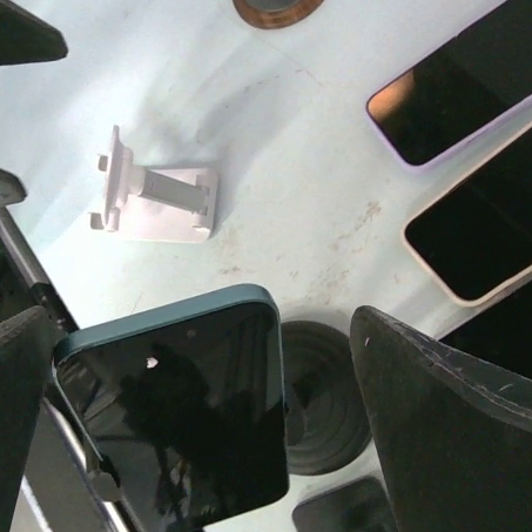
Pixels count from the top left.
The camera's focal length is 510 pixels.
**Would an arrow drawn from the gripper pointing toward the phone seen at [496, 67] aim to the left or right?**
Right

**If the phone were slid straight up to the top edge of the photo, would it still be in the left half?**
No

